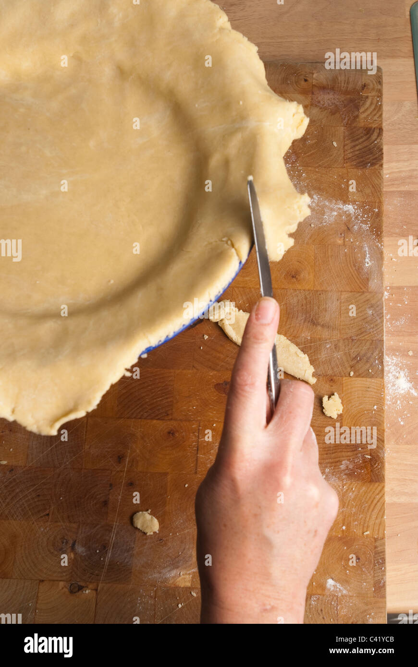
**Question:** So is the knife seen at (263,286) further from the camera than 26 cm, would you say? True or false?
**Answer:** True.

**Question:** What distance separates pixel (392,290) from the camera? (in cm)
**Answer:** Maybe 54.1 cm.

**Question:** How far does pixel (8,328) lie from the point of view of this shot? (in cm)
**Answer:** That's 35.4 cm.

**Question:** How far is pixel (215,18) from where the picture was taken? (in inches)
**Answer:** I'd say 15.4 in.

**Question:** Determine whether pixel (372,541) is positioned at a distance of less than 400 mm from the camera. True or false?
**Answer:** False.

